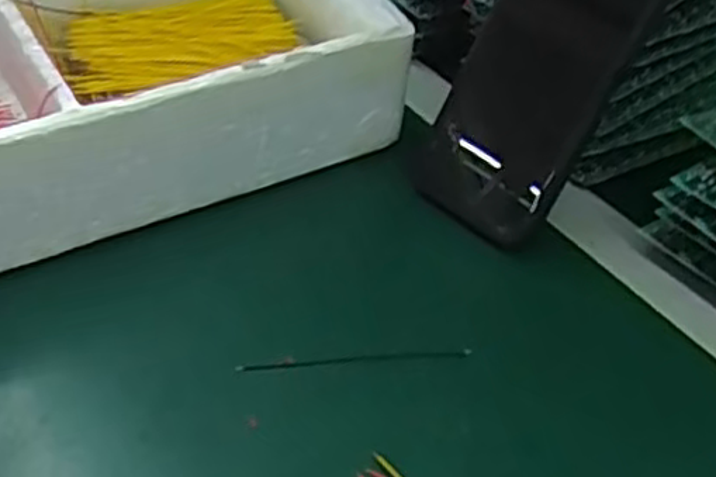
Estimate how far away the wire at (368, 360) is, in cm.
40.8
